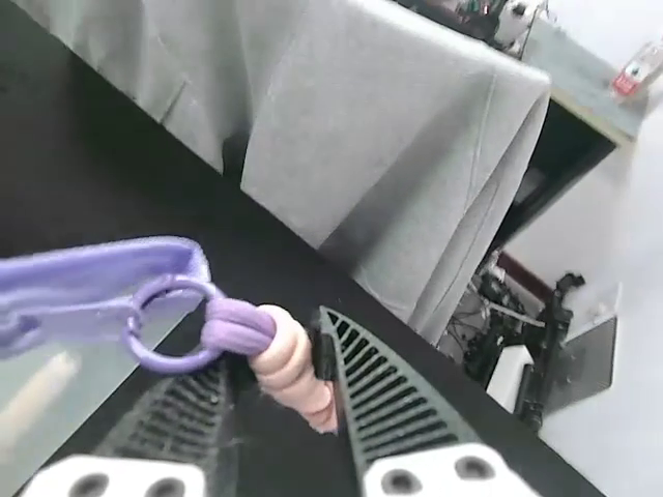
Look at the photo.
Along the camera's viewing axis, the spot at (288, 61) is 0.487 meters out.
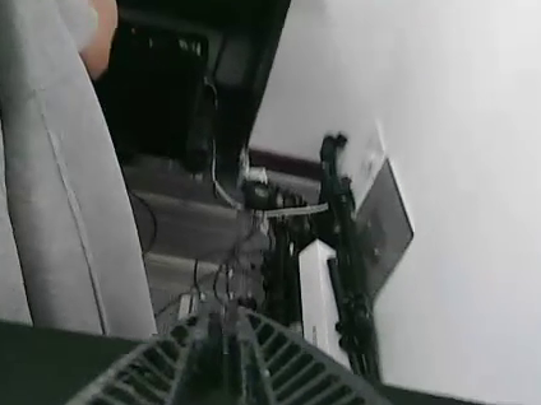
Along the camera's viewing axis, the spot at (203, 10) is 1.677 meters out.
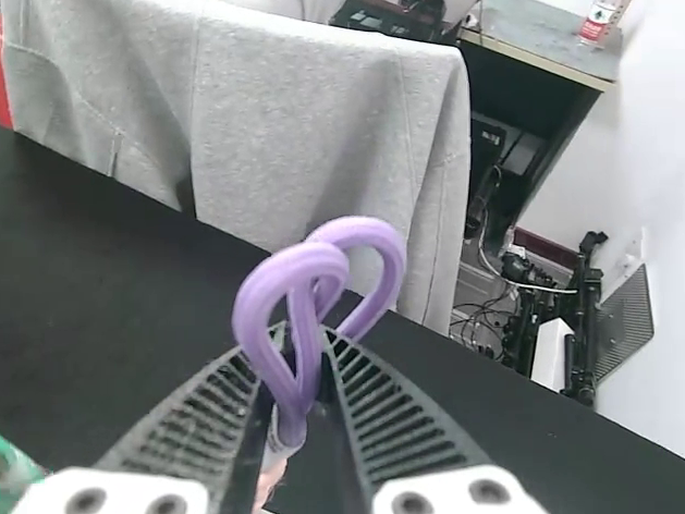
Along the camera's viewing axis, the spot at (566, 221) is 1.839 meters out.
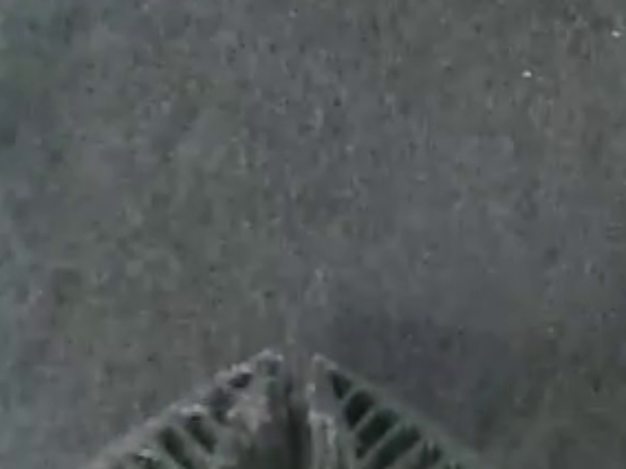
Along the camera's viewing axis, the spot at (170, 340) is 0.154 meters out.
